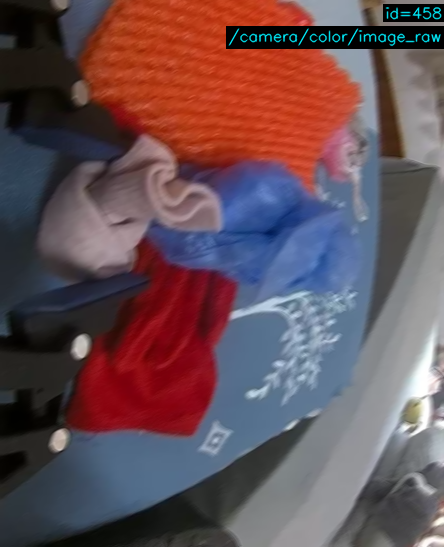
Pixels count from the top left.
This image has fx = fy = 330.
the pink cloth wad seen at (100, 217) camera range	10 centimetres
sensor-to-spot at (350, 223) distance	32 centimetres
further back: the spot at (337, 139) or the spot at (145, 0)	the spot at (337, 139)
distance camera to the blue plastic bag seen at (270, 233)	13 centimetres
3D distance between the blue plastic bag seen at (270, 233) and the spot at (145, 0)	11 centimetres
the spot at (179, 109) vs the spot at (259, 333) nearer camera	the spot at (179, 109)
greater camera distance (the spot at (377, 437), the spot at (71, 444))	the spot at (377, 437)
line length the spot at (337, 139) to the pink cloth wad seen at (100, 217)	17 centimetres
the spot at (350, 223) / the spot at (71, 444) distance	31 centimetres
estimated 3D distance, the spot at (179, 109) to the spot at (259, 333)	16 centimetres
